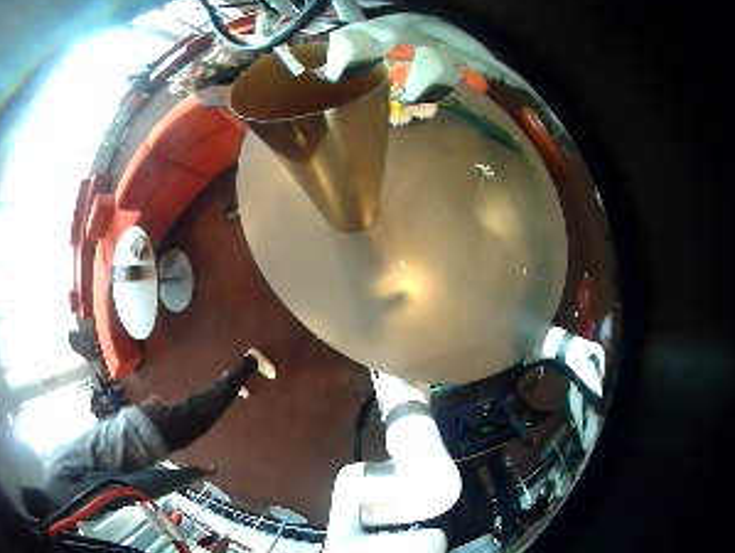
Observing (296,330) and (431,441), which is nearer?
(431,441)

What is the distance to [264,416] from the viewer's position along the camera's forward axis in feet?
3.438

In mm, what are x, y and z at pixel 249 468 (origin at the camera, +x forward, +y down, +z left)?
(985, 2040, 1036)

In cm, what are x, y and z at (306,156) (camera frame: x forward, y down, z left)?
(11.5, -8.6, 3.5)

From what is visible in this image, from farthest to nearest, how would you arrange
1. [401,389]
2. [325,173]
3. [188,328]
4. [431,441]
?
[188,328] > [401,389] > [431,441] > [325,173]

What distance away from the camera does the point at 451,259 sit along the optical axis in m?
0.358

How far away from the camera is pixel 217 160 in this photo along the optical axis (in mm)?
939

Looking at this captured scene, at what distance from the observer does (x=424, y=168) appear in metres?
0.361

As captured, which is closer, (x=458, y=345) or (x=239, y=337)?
(x=458, y=345)

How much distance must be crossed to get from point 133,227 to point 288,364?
158.9 centimetres

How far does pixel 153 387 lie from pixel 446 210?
10.576 ft

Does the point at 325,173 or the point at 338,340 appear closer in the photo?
the point at 325,173

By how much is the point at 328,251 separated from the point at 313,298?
95mm

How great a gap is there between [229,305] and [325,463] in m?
1.599

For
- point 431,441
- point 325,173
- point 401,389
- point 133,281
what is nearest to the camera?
point 325,173

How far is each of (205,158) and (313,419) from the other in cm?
209.2

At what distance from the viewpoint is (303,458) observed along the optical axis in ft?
3.427

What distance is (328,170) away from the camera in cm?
14.2

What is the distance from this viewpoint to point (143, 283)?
2.021 feet

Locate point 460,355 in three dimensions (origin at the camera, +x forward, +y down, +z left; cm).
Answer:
(35.6, 14.5, -19.9)

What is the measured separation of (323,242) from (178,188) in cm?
144.2

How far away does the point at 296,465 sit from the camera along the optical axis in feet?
3.396

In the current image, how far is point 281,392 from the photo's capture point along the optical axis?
108.0 centimetres
